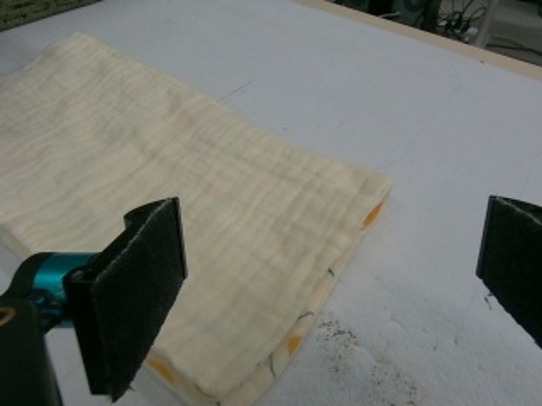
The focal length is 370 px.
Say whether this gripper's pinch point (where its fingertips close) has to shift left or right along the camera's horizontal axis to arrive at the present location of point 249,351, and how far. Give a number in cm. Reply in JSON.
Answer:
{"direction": "left", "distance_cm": 2.4}

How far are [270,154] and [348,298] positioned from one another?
10.6 cm

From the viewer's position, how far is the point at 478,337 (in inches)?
6.02

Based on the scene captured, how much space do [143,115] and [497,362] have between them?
0.829 ft

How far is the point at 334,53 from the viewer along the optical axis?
0.33 meters

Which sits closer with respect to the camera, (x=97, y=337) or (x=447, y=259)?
(x=97, y=337)

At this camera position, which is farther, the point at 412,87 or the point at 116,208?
the point at 412,87

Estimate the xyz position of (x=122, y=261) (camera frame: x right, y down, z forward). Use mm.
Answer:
(-29, 11, 74)

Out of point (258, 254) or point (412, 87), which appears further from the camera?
point (412, 87)

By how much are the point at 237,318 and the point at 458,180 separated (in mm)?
153

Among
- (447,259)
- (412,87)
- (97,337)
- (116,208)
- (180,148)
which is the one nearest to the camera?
(97,337)

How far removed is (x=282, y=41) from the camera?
34.2 centimetres

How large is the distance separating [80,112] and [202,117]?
0.09m

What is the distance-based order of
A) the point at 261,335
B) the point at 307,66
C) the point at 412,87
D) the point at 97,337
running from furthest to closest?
the point at 307,66 → the point at 412,87 → the point at 261,335 → the point at 97,337

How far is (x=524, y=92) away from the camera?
0.924 feet

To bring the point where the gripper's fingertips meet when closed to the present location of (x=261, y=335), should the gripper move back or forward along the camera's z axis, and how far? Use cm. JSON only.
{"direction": "forward", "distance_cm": 4.5}

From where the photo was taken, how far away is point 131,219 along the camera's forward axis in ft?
0.30

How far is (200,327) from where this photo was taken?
0.525 feet

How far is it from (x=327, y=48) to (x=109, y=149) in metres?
0.21

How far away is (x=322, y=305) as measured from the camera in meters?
0.17

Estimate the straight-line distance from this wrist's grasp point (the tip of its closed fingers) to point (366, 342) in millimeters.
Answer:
72

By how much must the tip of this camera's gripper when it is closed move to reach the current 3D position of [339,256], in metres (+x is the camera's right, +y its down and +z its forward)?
(0.019, 0.020, 0.071)

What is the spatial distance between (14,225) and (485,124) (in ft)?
0.98

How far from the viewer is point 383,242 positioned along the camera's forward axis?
0.614 feet

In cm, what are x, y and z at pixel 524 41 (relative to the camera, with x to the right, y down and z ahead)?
(126.9, -81.2, 175.7)

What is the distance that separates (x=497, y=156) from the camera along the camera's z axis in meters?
0.23

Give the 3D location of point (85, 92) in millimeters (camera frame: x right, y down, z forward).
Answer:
(-140, -84, 287)
